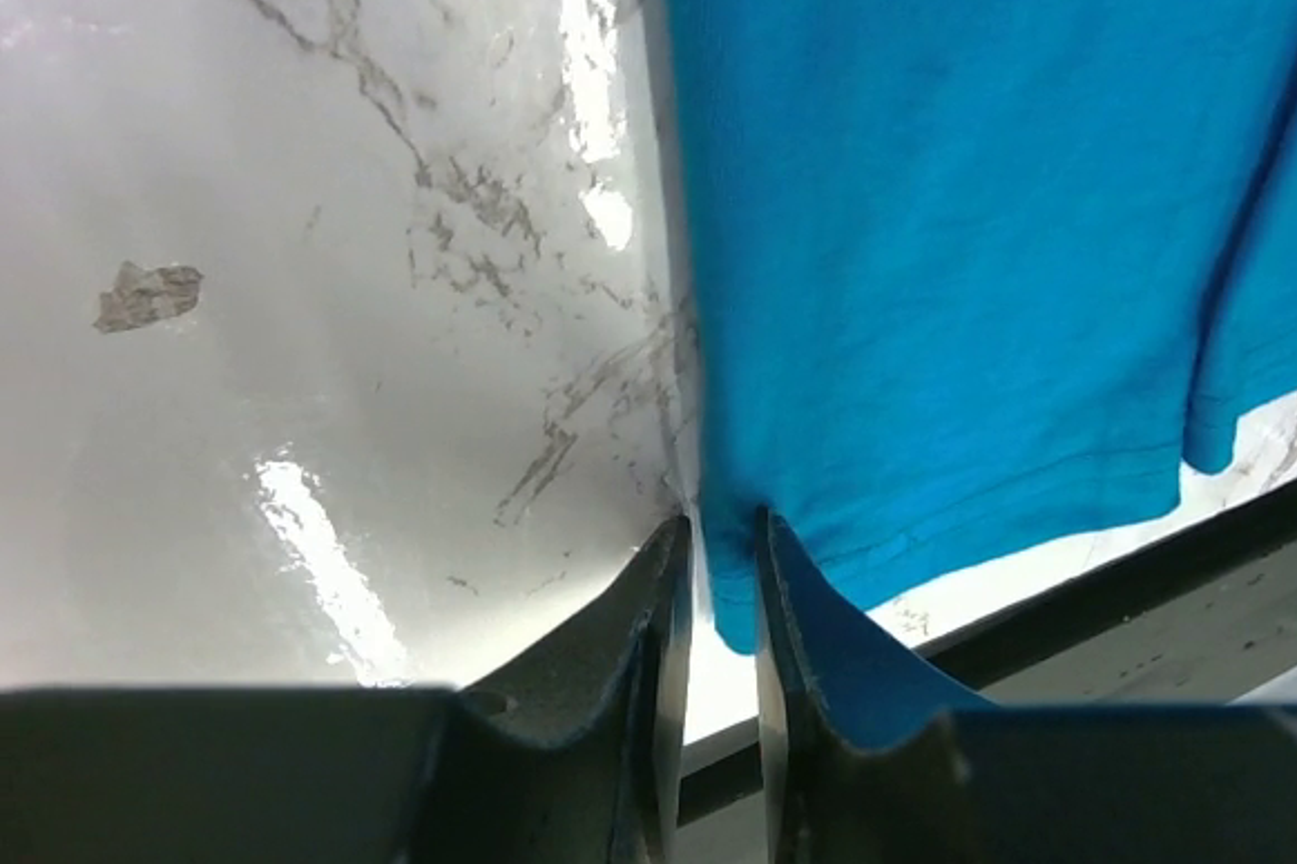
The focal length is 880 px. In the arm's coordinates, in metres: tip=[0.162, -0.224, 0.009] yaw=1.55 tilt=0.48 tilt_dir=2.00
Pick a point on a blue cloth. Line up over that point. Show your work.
Blue cloth: at (978, 114)
Going straight down, the gripper lands at: (711, 531)
Gap right in the picture ~ 0.042 m
Gap up in the picture ~ 0.066 m
Picture right, in the arm's axes = (cos(yaw), sin(yaw)) = (cos(1.55), sin(1.55)) = (0.021, 1.000)
Picture up, in the arm's axes = (-sin(yaw), cos(yaw)) = (-1.000, 0.021)
Move = gap right * picture right + gap up * picture up = 0.042 * (0.021, 1.000) + 0.066 * (-1.000, 0.021) = (-0.065, 0.043) m
Goal = tip + move = (0.162, -0.224) + (-0.065, 0.043) = (0.097, -0.181) m
Length of the move = sqrt((-0.065)**2 + 0.043**2) = 0.078 m
Lined up before the move (within 0.02 m)? 0.078 >= 0.02, so no
